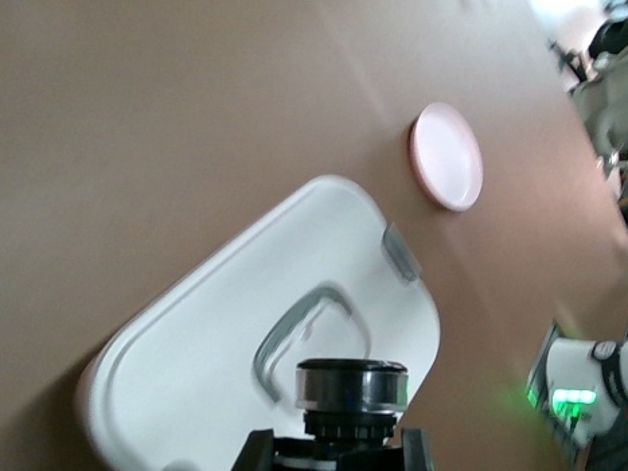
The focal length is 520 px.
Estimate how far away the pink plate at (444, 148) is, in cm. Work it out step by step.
Real size ~ 18.3 cm
Edges: (423, 112), (470, 205)
Size in the image = sqrt((470 - 423)**2 + (205 - 112)**2) = 104 px
Distance from the camera = focal length * real size / size in the image = 520 * 18.3 / 104 = 91.5 cm
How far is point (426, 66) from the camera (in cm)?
95.0
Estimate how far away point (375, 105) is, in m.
0.824
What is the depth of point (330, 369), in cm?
15.4
